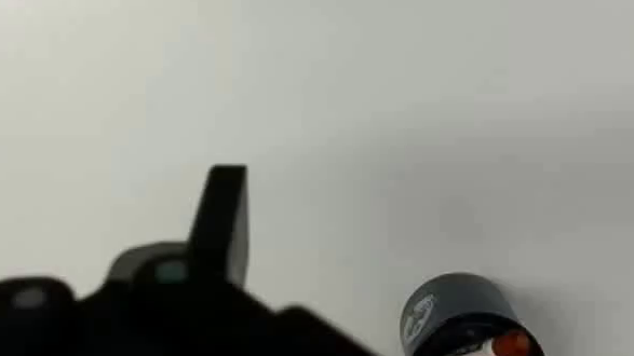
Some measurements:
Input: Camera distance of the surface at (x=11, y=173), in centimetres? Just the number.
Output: 65.1
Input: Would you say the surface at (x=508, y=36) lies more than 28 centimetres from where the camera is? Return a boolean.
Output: true
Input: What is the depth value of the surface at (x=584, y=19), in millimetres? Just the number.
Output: 627
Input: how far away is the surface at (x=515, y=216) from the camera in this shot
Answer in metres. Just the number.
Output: 0.667
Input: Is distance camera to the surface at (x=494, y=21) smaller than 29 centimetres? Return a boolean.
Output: false
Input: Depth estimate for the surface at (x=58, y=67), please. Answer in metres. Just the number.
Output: 0.629
